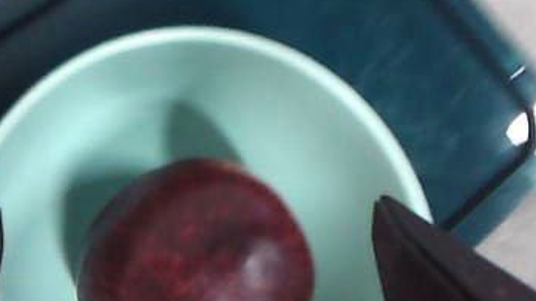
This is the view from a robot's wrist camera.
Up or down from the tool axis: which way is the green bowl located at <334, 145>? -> To aim directly at the green bowl located at <334, 145>, the end effector must shift, in its own frame, down.
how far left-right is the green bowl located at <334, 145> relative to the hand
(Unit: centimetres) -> 4.0 centimetres right to line up with the green bowl located at <334, 145>.
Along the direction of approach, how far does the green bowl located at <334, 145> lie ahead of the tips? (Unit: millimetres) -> I'd say 74 millimetres.
